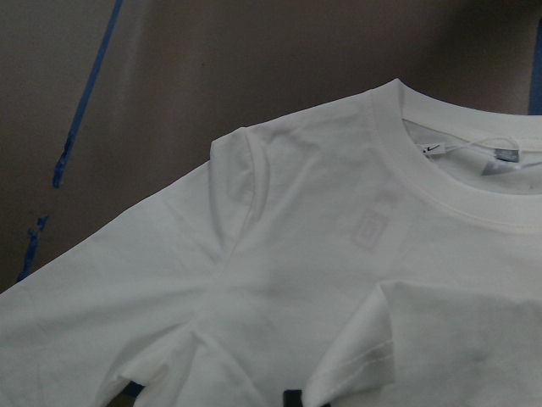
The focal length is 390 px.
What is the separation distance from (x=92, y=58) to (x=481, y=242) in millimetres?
397

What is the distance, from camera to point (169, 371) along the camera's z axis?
0.972 ft

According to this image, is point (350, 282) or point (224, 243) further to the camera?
point (224, 243)

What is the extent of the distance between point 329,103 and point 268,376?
0.215 metres

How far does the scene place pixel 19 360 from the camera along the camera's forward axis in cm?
33.2

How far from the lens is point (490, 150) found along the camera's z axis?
0.282 m

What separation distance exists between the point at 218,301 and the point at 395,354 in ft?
0.432

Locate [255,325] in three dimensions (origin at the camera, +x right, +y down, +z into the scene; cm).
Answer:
(-1.2, 9.1, 29.0)

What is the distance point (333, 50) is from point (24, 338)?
36.3 centimetres

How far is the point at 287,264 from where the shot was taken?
296mm

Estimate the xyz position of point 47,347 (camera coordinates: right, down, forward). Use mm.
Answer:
(-189, 122, 328)

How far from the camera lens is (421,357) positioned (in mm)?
250

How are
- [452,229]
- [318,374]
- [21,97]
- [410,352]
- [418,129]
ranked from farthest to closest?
[21,97], [418,129], [452,229], [410,352], [318,374]

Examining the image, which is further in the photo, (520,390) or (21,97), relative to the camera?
(21,97)

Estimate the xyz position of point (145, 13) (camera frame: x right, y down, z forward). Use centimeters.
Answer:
(-13.0, -19.3, 40.2)

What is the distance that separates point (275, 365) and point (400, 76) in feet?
0.791

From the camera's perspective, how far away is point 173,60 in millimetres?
377

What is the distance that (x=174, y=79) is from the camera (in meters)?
0.371

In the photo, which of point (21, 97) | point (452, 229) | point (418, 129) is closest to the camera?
point (452, 229)

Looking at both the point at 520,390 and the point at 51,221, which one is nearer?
the point at 520,390

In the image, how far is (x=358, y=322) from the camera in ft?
0.788

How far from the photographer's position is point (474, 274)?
263mm

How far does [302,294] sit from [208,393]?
0.324 feet
